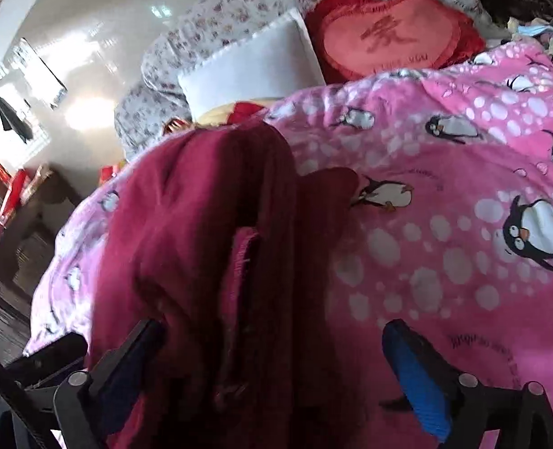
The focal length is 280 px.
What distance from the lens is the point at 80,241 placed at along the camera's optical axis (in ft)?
1.125

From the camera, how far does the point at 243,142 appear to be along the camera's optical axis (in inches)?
5.89

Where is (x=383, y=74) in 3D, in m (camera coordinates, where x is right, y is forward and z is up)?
(0.144, 0.318, 0.206)

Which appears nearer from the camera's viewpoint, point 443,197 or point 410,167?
point 443,197

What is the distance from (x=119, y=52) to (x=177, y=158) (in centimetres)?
123.4

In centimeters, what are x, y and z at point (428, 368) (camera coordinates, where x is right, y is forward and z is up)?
(4.8, 6.9, -4.4)

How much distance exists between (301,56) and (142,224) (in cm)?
60.5

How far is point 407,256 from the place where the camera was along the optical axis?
137mm

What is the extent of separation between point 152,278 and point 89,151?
1.675 m

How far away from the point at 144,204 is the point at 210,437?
0.144 m

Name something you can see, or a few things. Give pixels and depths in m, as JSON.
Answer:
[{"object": "low table", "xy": [34, 210], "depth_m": 1.274}, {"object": "red heart cushion", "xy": [395, 35], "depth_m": 0.467}, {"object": "white pillow", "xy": [251, 62], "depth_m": 0.594}]

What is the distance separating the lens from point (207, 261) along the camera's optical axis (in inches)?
4.35

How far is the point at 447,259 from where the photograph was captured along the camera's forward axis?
4.97 inches

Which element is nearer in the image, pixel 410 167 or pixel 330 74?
pixel 410 167

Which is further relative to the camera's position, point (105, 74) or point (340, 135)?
point (105, 74)

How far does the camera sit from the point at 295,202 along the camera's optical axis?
141 mm

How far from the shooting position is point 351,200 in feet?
0.592

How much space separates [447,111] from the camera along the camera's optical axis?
21.9cm
